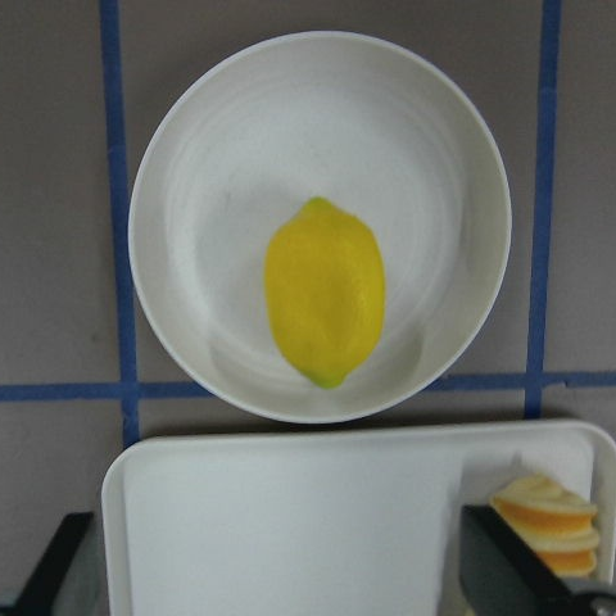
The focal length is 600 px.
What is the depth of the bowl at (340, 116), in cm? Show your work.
True size ≈ 19.8 cm
Opposite edges: (319, 32), (319, 422)
Apparent size = 422 - 32 = 390 px
Distance from the camera = focal length * true size / apparent size = 600 * 19.8 / 390 = 30.5 cm
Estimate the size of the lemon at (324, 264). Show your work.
True size ≈ 9.5 cm
Opposite edges: (324, 199), (324, 386)
Apparent size = 386 - 199 = 187 px
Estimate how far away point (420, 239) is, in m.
0.328
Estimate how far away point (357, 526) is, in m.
0.360
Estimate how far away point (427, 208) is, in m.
0.324
